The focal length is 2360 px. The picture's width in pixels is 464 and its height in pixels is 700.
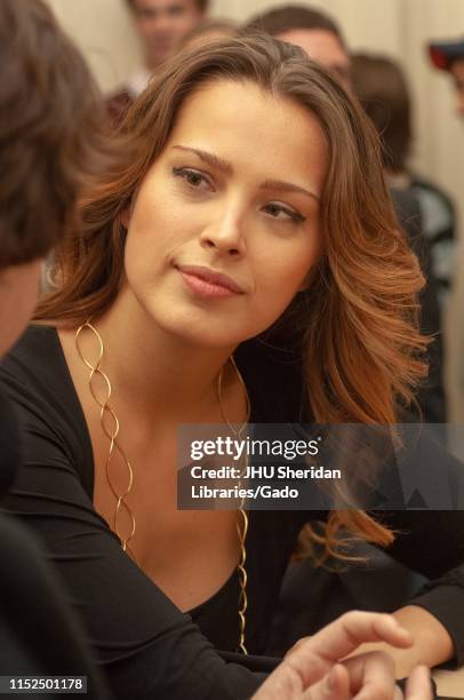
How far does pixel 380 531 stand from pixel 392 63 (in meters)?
4.16

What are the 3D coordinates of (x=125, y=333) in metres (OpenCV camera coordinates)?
(-0.13, -0.02, 2.96)

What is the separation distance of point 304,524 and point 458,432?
549 millimetres

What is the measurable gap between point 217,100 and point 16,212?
1.15 metres

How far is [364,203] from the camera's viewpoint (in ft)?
9.70

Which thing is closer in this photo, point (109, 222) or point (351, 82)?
point (109, 222)

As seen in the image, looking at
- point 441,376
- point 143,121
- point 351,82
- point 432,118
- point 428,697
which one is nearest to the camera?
point 428,697

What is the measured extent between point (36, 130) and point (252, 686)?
0.92m

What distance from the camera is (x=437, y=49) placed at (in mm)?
5918

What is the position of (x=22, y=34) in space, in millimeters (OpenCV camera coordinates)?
(-149, -223, 1669)

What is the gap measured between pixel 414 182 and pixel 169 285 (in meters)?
4.58

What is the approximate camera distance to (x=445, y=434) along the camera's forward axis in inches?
144

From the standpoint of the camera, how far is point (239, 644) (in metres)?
3.05

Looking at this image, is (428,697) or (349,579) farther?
(349,579)

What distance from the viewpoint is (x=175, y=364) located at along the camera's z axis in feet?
9.75

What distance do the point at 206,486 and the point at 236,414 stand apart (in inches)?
7.0

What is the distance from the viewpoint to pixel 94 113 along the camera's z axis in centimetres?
181

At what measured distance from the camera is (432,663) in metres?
2.84

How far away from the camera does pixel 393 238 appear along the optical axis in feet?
10.0

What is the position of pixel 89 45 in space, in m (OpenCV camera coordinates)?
(-0.47, -1.01, 7.83)

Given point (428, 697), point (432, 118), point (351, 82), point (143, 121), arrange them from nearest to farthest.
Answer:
point (428, 697), point (143, 121), point (351, 82), point (432, 118)

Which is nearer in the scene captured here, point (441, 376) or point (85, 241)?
point (85, 241)

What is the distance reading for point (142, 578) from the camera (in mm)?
2482
